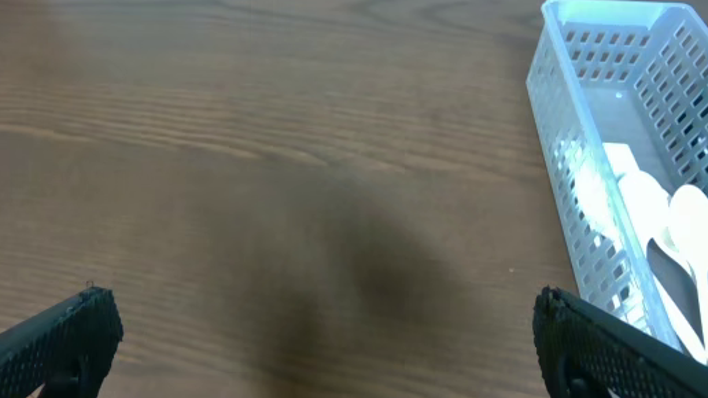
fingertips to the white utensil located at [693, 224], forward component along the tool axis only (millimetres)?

About 205 millimetres along the axis.

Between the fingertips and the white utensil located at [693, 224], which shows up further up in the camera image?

The white utensil located at [693, 224] is further up in the camera image.

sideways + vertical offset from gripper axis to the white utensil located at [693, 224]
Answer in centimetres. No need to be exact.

Go 28 centimetres right and 12 centimetres down.

